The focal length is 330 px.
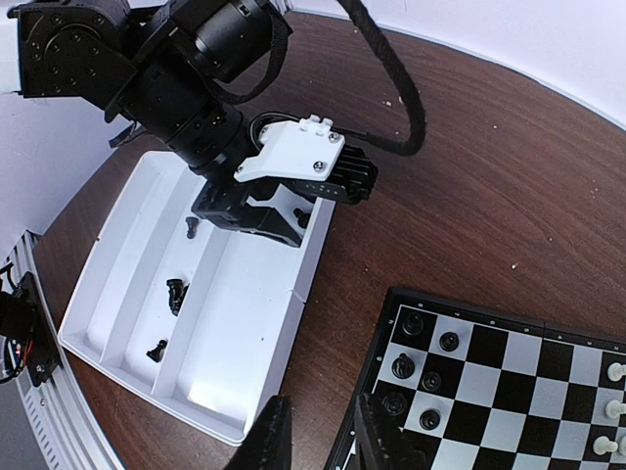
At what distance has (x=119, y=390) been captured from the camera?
29.2 cm

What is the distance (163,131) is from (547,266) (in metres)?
0.343

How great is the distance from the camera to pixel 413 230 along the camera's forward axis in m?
0.311

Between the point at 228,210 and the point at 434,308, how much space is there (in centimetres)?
18.0

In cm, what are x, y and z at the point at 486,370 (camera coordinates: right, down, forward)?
(13.2, 10.8, 22.2)

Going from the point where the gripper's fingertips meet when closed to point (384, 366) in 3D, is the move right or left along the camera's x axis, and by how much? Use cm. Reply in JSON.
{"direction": "right", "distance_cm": 5.1}

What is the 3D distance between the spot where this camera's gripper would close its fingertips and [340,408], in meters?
0.182

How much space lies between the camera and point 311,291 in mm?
304

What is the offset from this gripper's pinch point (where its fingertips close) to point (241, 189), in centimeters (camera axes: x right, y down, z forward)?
(-5.8, -8.6, 14.7)

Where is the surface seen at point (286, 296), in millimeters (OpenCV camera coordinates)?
(-26, 51, 263)

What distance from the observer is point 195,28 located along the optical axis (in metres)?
0.163

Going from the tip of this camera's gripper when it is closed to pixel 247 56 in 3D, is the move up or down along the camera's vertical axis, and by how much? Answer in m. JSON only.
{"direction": "up", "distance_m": 0.165}

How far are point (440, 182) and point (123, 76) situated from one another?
299 millimetres

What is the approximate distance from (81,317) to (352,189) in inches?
13.91

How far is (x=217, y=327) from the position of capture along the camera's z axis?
11.90 inches

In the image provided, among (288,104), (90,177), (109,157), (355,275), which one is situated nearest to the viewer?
(355,275)

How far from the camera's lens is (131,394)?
11.32 inches

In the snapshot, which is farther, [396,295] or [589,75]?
[589,75]

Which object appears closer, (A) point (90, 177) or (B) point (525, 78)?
(B) point (525, 78)

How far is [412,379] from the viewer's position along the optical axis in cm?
23.3

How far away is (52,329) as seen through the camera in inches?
13.74

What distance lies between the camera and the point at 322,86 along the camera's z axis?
44.4 cm

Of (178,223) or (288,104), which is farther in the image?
(288,104)

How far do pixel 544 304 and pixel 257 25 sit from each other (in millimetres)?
314

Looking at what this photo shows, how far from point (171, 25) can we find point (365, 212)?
0.243m

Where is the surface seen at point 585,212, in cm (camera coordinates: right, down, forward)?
(28.5, -2.1, 27.4)

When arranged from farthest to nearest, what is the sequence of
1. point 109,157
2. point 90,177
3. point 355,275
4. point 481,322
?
point 109,157
point 90,177
point 355,275
point 481,322
